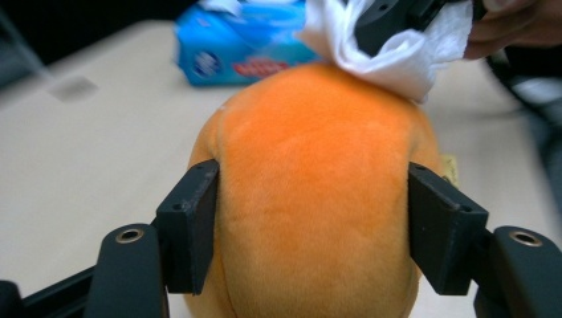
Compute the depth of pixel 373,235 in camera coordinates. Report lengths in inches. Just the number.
3.0
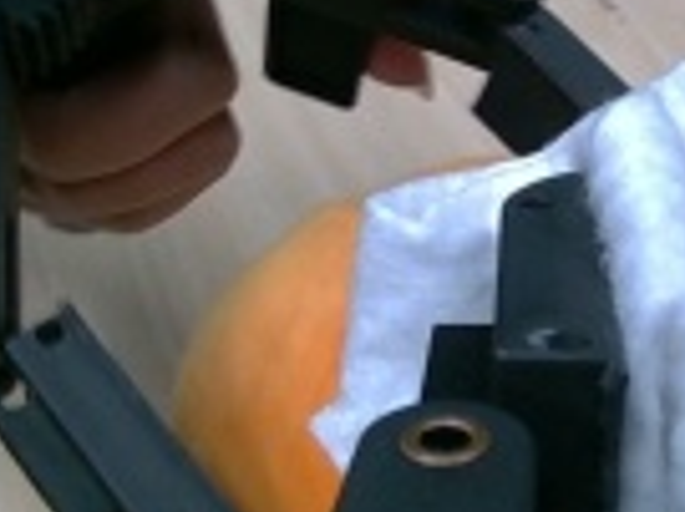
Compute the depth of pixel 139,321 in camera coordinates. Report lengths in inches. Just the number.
11.7
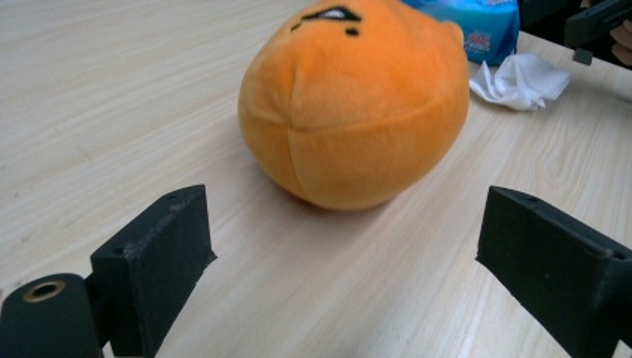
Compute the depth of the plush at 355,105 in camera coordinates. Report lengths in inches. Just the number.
5.1
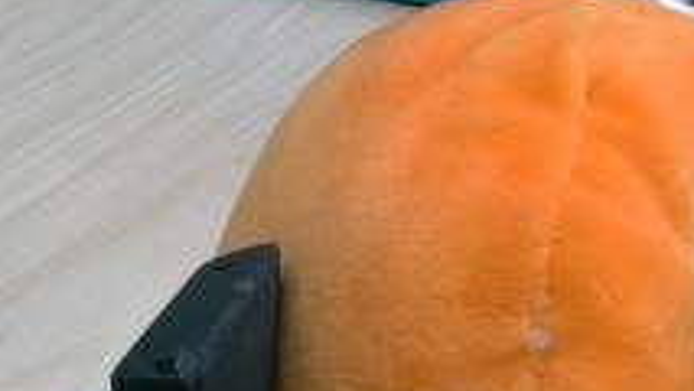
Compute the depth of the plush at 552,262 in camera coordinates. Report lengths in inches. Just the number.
3.0
